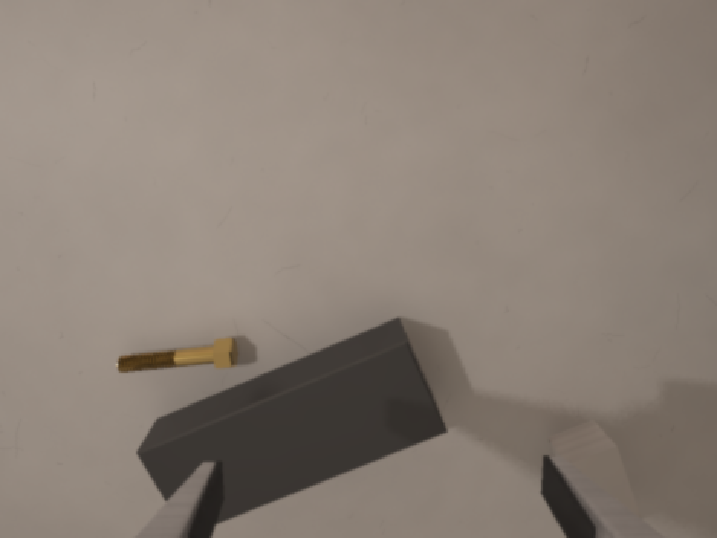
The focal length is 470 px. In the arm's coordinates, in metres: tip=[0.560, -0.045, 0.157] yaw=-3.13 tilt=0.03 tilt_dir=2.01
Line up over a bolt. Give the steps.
Bolt: pixel (182, 356)
Spot straight below the gripper: (367, 364)
Error right in the image ≈ -0.079 m
Error up in the image ≈ -0.003 m
Image right, in the arm's axes = (cos(yaw), sin(yaw)) = (cos(-3.13), sin(-3.13)) = (-1.000, -0.012)
Image up, in the arm's axes = (-sin(yaw), cos(yaw)) = (0.012, -1.000)
Move = error right * image right + error up * image up = -0.079 * (-1.000, -0.012) + (-0.003) * (0.012, -1.000) = (0.079, 0.004) m
New position = tip + move = (0.560, -0.045) + (0.079, 0.004) = (0.639, -0.041) m
Length of the move = sqrt(0.079^2 + 0.004^2) = 0.079 m
Lined up to begin with (within 0.02 m)? 0.079 >= 0.02, so no
